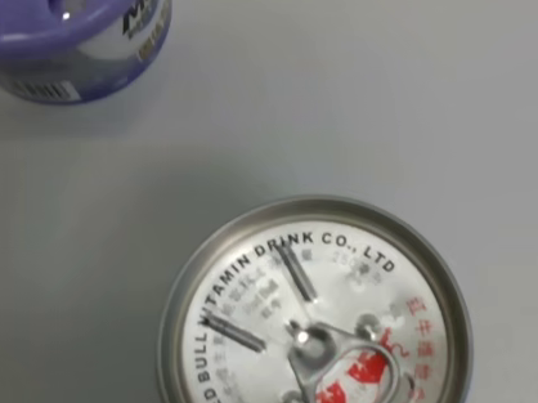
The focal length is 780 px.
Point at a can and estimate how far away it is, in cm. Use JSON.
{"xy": [315, 343], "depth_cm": 14.6}
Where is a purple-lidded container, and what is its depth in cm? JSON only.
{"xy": [58, 40], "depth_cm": 19.4}
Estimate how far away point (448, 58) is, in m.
0.246
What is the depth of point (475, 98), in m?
0.243
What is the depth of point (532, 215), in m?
0.236
